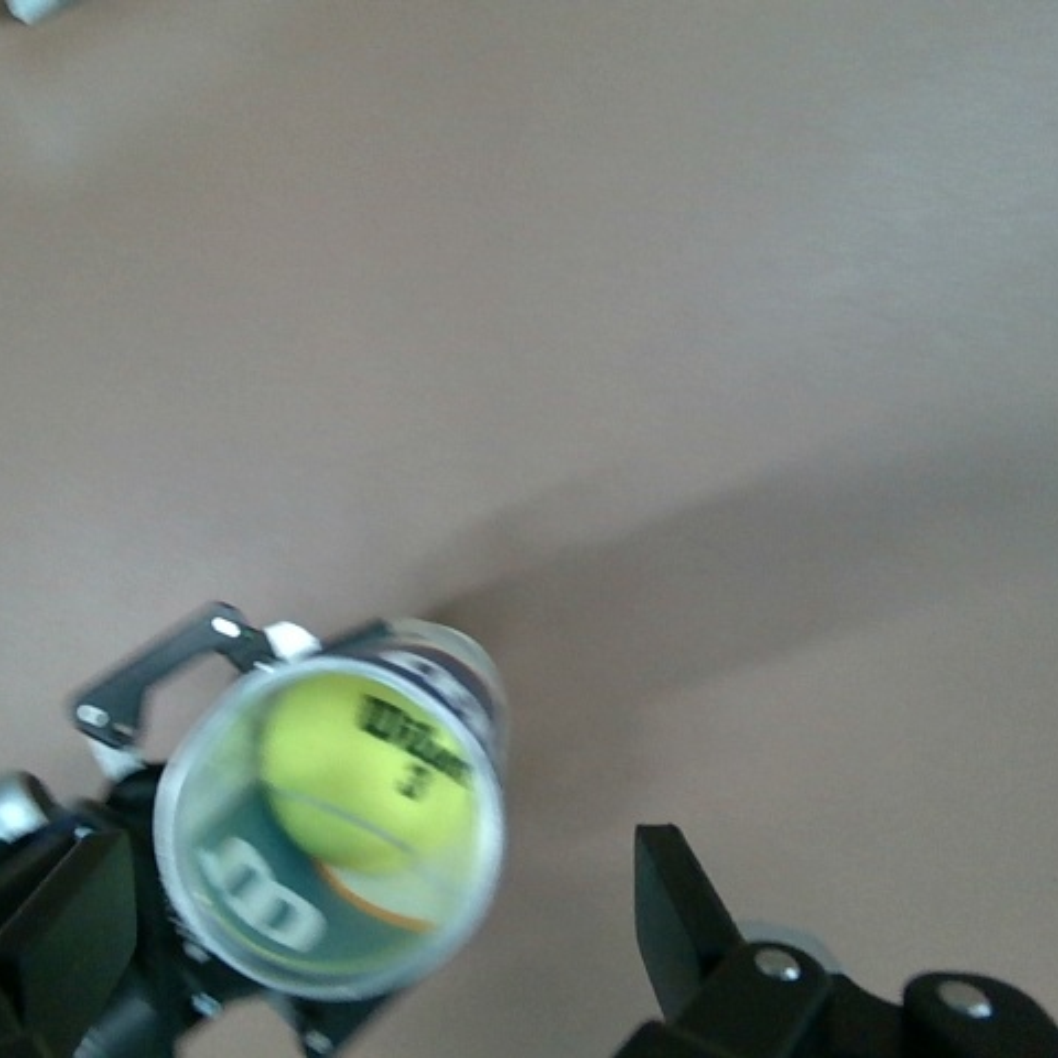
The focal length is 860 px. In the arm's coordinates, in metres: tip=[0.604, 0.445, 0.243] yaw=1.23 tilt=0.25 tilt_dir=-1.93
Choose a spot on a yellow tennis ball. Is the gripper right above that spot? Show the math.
Yellow tennis ball: at (366, 770)
Spot straight below the gripper: (443, 755)
Gap right in the image ≈ -0.020 m
Gap up in the image ≈ -0.006 m
Image right, in the arm's axes = (cos(yaw), sin(yaw)) = (cos(1.23), sin(1.23)) = (0.334, 0.942)
Image up, in the arm's axes = (-sin(yaw), cos(yaw)) = (-0.942, 0.334)
Move = gap right * image right + gap up * image up = -0.020 * (0.334, 0.942) + (-0.006) * (-0.942, 0.334) = (-0.001, -0.021) m
Goal = tip + move = (0.604, 0.445) + (-0.001, -0.021) = (0.603, 0.424) m
Distance to move = sqrt((-0.001)^2 + (-0.021)^2) = 0.021 m
Lined up (within 0.02 m)? 0.021 >= 0.02, so no
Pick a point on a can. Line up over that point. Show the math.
Can: at (316, 849)
Spot straight below the gripper: (443, 755)
Gap right in the image ≈ -0.034 m
Gap up in the image ≈ -0.028 m
Image right, in the arm's axes = (cos(yaw), sin(yaw)) = (cos(1.23), sin(1.23)) = (0.334, 0.942)
Image up, in the arm's axes = (-sin(yaw), cos(yaw)) = (-0.942, 0.334)
Move = gap right * image right + gap up * image up = -0.034 * (0.334, 0.942) + (-0.028) * (-0.942, 0.334) = (0.015, -0.041) m
Goal = tip + move = (0.604, 0.445) + (0.015, -0.041) = (0.619, 0.404) m
Distance to move = sqrt(0.015^2 + (-0.041)^2) = 0.044 m
Already lined up (within 0.02 m)? 0.044 >= 0.02, so no
